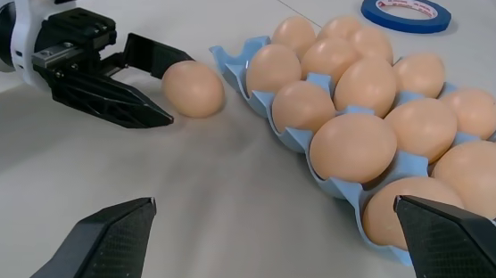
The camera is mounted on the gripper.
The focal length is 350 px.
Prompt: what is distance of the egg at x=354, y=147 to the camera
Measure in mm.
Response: It's about 188 millimetres away.

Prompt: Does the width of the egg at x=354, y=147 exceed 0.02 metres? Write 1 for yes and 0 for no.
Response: 1

